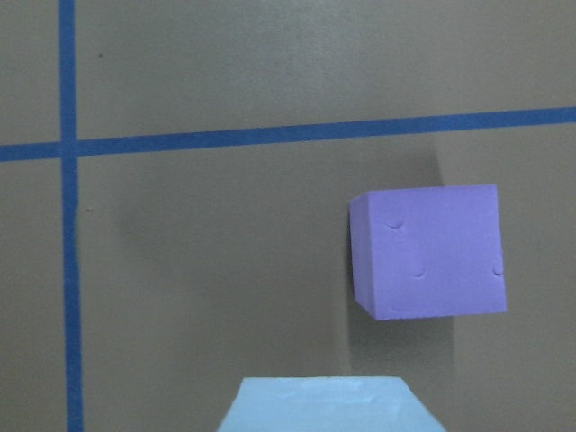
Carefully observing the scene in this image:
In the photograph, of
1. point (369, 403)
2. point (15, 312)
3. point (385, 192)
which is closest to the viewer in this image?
point (369, 403)

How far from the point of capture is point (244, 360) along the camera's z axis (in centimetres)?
24.7

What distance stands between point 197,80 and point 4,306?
0.585ft

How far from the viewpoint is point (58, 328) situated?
247 mm

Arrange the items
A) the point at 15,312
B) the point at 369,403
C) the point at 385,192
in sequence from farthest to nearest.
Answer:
the point at 15,312
the point at 385,192
the point at 369,403

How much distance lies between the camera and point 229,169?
9.93 inches

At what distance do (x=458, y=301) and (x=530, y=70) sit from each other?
163 mm

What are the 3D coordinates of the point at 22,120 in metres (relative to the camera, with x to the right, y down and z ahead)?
(-0.162, -0.058, 0.252)

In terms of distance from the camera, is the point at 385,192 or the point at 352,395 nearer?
the point at 352,395

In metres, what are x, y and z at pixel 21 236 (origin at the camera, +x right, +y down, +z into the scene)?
(-0.161, 0.013, 0.249)

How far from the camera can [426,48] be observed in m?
0.26

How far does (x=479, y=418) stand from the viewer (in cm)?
24.7

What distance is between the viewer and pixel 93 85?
0.833 feet

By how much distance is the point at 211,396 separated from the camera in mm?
246

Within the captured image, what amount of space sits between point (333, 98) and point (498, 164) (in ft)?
0.36

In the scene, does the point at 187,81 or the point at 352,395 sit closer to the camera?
the point at 352,395

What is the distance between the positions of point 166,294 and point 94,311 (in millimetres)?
43

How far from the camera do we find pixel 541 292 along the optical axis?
0.822 feet

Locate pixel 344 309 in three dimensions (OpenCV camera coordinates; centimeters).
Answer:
(3.4, 5.7, 24.9)

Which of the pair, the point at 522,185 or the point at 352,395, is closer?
the point at 352,395

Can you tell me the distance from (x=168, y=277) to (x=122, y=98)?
0.11 meters

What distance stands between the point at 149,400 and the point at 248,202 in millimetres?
131

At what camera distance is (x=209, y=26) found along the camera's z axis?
0.26 m
